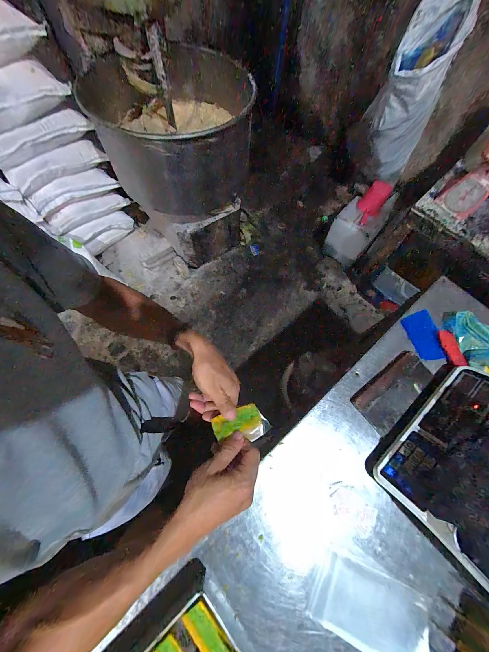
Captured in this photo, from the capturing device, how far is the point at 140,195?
1214 mm

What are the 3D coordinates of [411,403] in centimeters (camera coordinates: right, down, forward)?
(37.8, 17.6, 51.7)

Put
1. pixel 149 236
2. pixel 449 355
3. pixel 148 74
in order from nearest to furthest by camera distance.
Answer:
pixel 449 355, pixel 148 74, pixel 149 236

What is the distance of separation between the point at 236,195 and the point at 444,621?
150.3 cm

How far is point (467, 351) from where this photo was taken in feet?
1.825

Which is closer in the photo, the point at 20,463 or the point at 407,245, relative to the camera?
the point at 20,463

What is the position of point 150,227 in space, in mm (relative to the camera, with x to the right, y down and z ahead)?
(-651, -688, 1591)

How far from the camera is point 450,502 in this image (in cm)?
38.1

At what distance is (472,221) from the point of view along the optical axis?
0.842 metres

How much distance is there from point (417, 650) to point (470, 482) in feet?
0.927

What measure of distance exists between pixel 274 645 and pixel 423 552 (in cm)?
31.0

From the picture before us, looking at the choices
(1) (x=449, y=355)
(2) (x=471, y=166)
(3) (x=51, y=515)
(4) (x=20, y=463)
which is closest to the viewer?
(4) (x=20, y=463)

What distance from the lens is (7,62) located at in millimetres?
759

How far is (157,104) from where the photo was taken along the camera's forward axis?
1040 millimetres

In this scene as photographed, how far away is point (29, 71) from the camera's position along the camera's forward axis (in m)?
0.780

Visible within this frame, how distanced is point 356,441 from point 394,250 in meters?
1.057

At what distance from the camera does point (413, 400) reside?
1.701 ft

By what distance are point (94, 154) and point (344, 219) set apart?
136.7cm

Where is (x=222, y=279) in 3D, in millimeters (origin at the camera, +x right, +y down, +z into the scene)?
(-152, -319, 1573)

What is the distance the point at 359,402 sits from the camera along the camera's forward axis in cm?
52.0

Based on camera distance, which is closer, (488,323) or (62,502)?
(62,502)

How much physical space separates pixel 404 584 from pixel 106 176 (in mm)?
1775

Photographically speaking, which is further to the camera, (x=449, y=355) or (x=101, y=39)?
(x=101, y=39)
